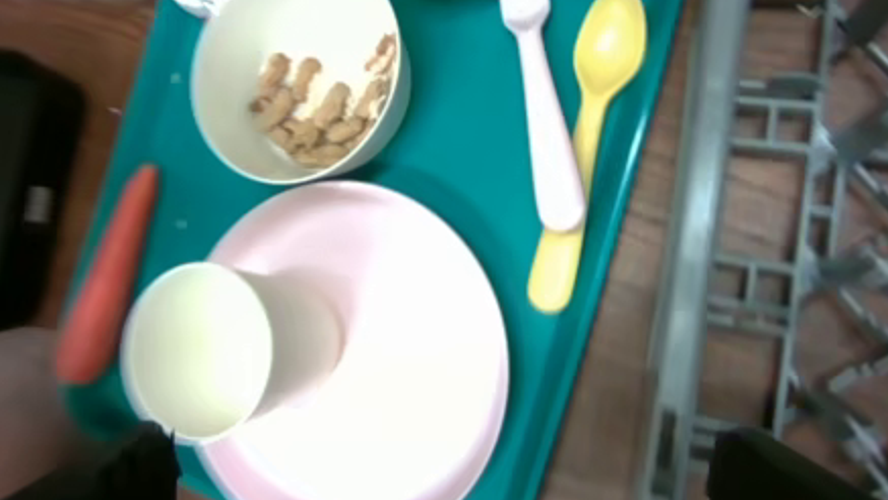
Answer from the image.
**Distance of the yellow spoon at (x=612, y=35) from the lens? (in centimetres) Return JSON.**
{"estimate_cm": 31.8}

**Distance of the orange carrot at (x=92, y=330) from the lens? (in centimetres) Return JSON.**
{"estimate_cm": 38.8}

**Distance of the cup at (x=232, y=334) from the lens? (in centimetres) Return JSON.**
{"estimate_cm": 28.8}

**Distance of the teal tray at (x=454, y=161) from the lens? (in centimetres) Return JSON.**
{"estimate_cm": 34.9}

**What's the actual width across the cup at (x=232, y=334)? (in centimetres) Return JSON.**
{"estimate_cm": 9.7}

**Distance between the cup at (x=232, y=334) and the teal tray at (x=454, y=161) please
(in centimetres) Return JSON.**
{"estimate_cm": 14.1}

